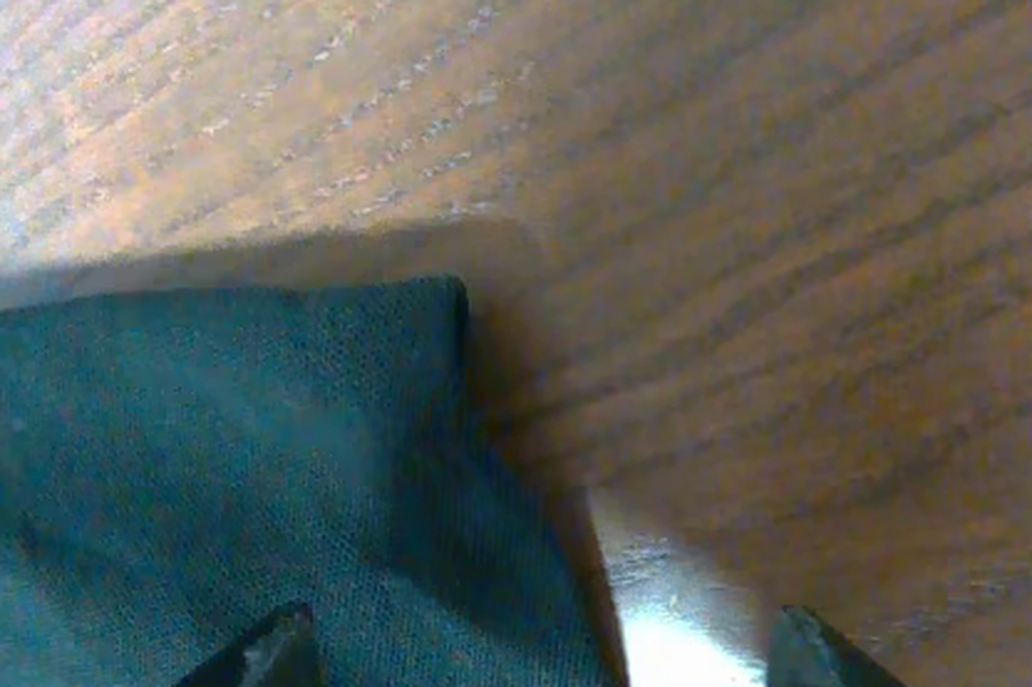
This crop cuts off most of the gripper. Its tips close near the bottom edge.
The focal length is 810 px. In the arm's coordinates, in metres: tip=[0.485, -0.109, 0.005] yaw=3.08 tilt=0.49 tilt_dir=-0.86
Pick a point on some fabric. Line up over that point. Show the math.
Fabric: at (80, 477)
Where the gripper would land: (572, 632)
Offset right in the picture ≈ -0.079 m
Offset up in the picture ≈ 0.016 m
Picture right, in the arm's axes = (cos(yaw), sin(yaw)) = (cos(3.08), sin(3.08)) = (-0.998, 0.062)
Picture up, in the arm's axes = (-sin(yaw), cos(yaw)) = (-0.062, -0.998)
Move = offset right × picture right + offset up × picture up = -0.079 × (-0.998, 0.062) + 0.016 × (-0.062, -0.998) = (0.078, -0.021) m
Target = tip + move = (0.485, -0.109) + (0.078, -0.021) = (0.563, -0.130) m
Length of the move = √(0.078² + (-0.021)²) = 0.081 m
Already lined up (within 0.02 m)? 0.081 ≥ 0.02, so no
